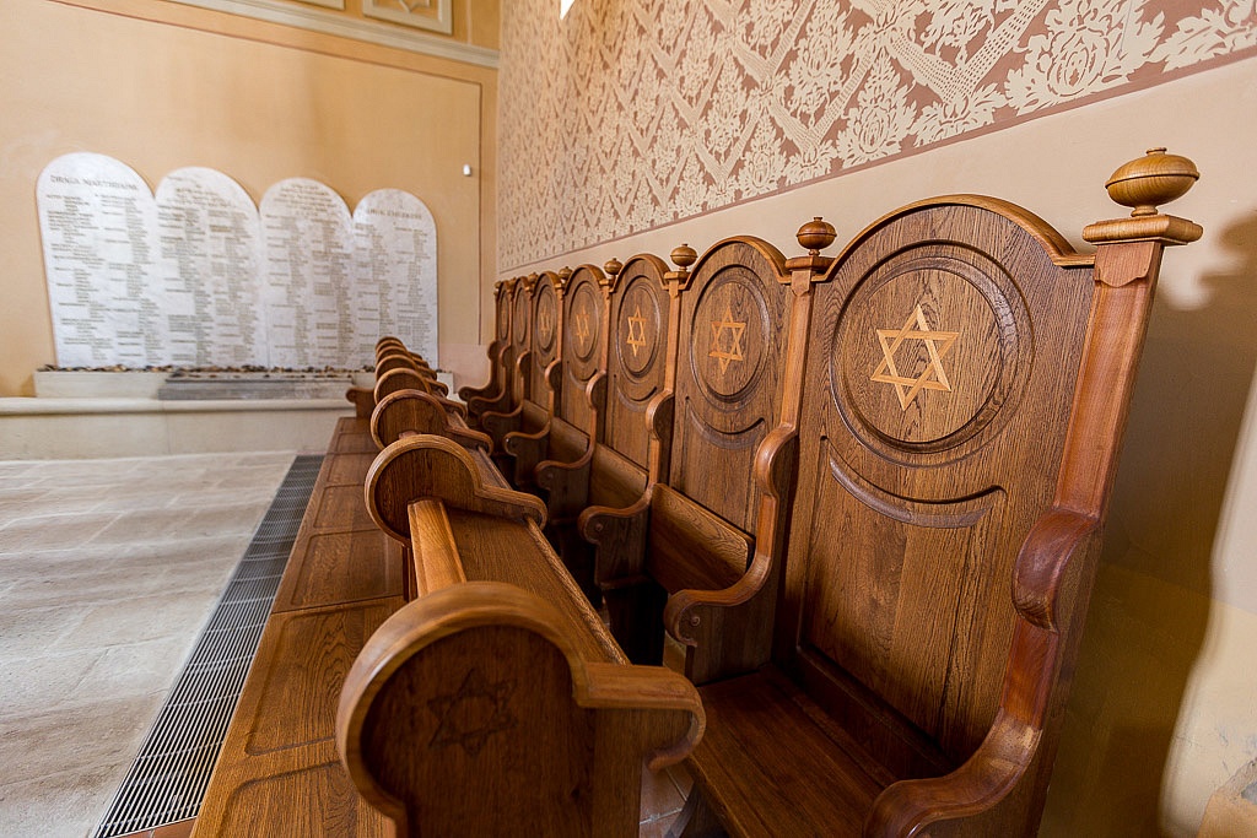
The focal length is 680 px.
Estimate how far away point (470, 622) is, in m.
0.636
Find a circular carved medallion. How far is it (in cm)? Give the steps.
Position in the image: (928, 351)
Endpoints: (857, 436), (998, 268)
Apparent size = √((998 − 857)² + (436 − 268)²) = 219 px
True size ≈ 32.6 cm
Distance = focal length × true size ÷ apparent size = 680 × 32.6 ÷ 219 = 101.2 cm
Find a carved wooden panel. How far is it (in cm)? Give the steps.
Position in the image: (929, 457)
Endpoints: (891, 704), (975, 200)
Apparent size = √((975 − 891)² + (704 − 200)²) = 511 px
True size ≈ 76.1 cm
Distance = focal length × true size ÷ apparent size = 680 × 76.1 ÷ 511 = 101.3 cm
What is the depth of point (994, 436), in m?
0.924
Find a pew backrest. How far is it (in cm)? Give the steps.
Position in the image: (635, 355)
Endpoints: (625, 458), (645, 254)
Apparent size = √((645 − 625)² + (458 − 254)²) = 205 px
True size ≈ 60.2 cm
Distance = focal length × true size ÷ apparent size = 680 × 60.2 ÷ 205 = 199.7 cm
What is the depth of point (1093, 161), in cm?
105.6
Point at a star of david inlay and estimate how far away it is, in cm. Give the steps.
Position in the image: (931, 368)
Endpoints: (900, 406), (924, 313)
Apparent size = √((924 − 900)² + (406 − 313)²) = 96 px
True size ≈ 14.5 cm
Distance = focal length × true size ÷ apparent size = 680 × 14.5 ÷ 96 = 102.7 cm
